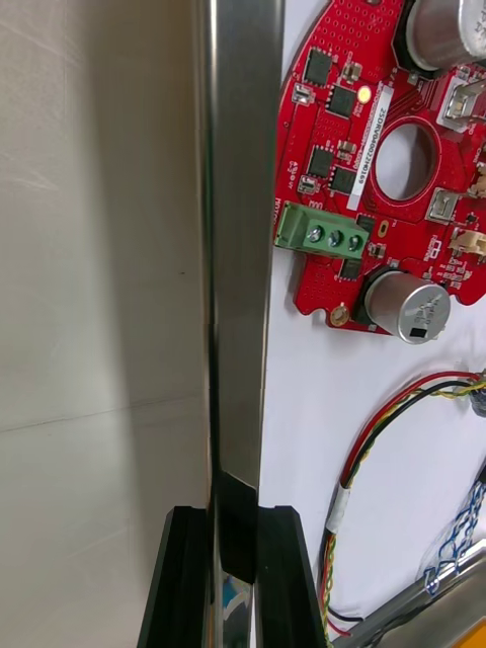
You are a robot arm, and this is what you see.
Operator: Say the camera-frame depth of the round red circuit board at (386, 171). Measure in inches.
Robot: 5.4
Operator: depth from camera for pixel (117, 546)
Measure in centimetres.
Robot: 15.3
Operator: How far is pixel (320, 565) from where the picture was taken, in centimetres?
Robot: 22.3
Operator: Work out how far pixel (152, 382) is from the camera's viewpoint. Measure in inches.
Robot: 5.1
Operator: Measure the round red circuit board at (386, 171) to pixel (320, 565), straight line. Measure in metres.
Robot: 0.207
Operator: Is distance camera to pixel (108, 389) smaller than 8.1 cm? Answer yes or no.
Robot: no
